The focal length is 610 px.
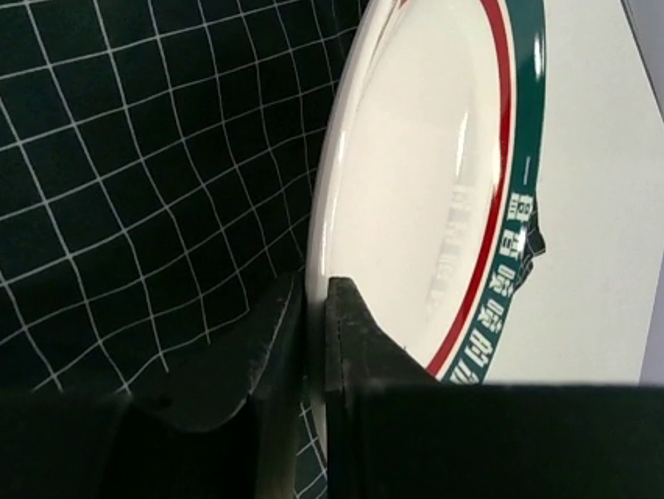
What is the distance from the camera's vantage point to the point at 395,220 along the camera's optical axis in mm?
199

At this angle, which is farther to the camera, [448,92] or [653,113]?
[653,113]

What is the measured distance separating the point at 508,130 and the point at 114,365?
18.0cm

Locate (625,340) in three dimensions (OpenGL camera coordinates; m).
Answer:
(0.346, -0.107, -0.714)

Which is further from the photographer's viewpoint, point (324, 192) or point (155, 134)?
point (155, 134)

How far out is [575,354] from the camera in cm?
56.7

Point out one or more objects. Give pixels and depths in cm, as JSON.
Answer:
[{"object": "plate", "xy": [424, 147], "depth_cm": 20.4}]

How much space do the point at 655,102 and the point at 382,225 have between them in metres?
0.718

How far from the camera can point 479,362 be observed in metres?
0.269

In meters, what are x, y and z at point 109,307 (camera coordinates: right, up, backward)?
(-0.067, -0.017, -0.185)

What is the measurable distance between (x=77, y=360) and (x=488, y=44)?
0.576 feet

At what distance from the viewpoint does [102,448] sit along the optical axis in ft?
0.132

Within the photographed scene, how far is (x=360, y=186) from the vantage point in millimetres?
174

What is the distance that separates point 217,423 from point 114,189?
13.1 cm

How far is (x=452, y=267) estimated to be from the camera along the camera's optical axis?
9.89 inches

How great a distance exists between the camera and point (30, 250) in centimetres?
16.3

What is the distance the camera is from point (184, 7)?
0.185 metres

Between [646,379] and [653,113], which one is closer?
[653,113]
